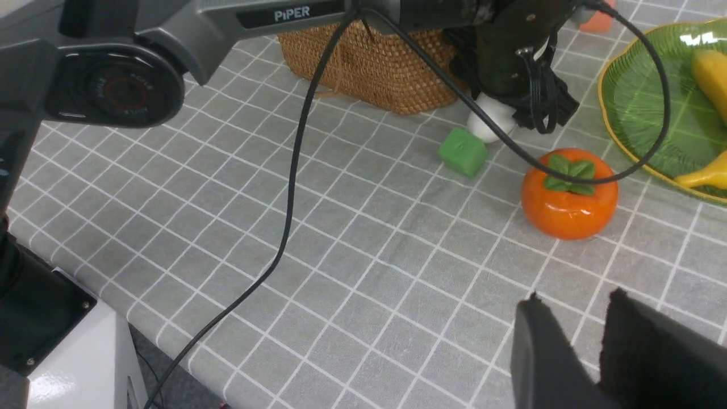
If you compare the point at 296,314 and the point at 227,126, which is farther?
the point at 227,126

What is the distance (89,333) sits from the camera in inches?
21.10

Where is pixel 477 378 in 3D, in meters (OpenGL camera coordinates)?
(0.085, -0.136, -0.427)

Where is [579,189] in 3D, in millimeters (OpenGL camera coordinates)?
(176, 21, -446)

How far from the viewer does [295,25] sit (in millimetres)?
324

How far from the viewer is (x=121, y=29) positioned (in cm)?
28.6

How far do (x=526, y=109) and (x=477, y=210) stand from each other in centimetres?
10.9

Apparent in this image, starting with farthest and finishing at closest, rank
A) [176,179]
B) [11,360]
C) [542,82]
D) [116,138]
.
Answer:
[116,138] > [176,179] > [11,360] > [542,82]

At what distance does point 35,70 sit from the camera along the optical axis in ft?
0.936

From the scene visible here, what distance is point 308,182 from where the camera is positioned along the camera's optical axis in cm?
58.6

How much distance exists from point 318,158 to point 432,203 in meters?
0.154

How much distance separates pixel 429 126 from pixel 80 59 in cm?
38.7

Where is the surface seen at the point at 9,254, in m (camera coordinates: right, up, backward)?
(-0.331, -0.037, -0.468)

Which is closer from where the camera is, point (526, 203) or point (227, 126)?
point (526, 203)

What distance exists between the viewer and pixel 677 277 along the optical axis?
443mm

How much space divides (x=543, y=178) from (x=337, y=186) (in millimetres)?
224

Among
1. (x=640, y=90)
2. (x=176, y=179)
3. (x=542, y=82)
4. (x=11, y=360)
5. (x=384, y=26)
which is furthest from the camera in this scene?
(x=176, y=179)

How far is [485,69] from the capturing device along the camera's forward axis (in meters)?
0.434

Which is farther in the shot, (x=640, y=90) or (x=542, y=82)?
(x=640, y=90)

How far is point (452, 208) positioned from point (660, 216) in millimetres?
190

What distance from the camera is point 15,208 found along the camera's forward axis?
0.657 meters

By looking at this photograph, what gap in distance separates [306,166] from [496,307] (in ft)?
0.893

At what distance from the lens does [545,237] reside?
0.489 m
